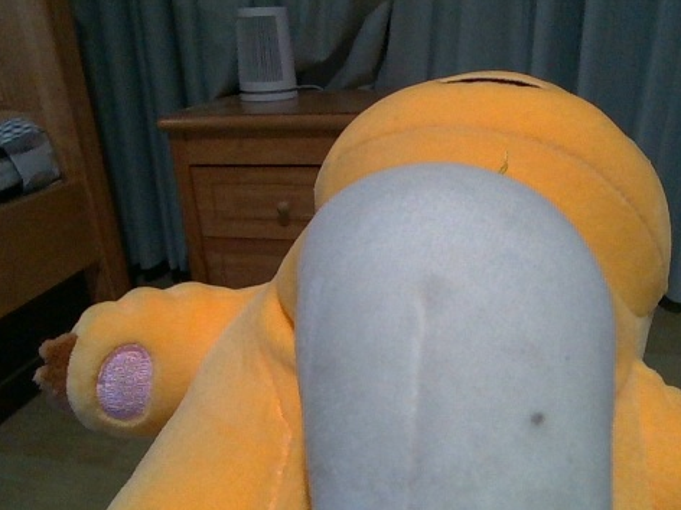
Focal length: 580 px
I want the one farther from the camera, the spot at pixel (378, 111) or the spot at pixel (140, 43).
A. the spot at pixel (378, 111) B. the spot at pixel (140, 43)
B
What's the 3D distance the spot at pixel (25, 74) to the spot at pixel (378, 111)?
A. 78 centimeters B. 123 centimeters
B
Say which is nearer to the lens: the spot at pixel (258, 467) or the spot at pixel (25, 74).
A. the spot at pixel (25, 74) B. the spot at pixel (258, 467)
B
Looking at this photo, what's the depth of the spot at pixel (455, 29)?
A. 64 centimeters B. 122 centimeters
B
